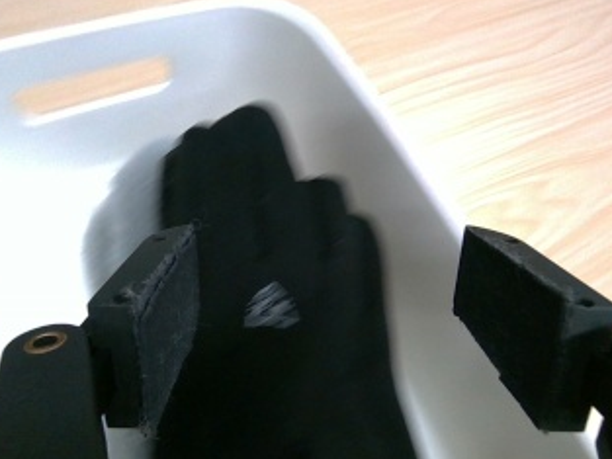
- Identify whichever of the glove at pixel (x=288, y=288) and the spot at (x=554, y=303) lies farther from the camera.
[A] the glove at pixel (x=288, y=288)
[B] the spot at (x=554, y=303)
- [A]
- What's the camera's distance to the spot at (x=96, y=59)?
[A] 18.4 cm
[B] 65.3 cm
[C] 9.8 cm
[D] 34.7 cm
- [A]
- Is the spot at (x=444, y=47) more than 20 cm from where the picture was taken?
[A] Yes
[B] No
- [A]
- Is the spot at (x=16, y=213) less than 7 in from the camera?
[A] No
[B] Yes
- [A]
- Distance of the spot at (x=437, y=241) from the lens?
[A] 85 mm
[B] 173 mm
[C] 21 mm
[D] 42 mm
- [B]
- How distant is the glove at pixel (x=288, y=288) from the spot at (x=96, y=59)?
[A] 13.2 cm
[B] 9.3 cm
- [A]
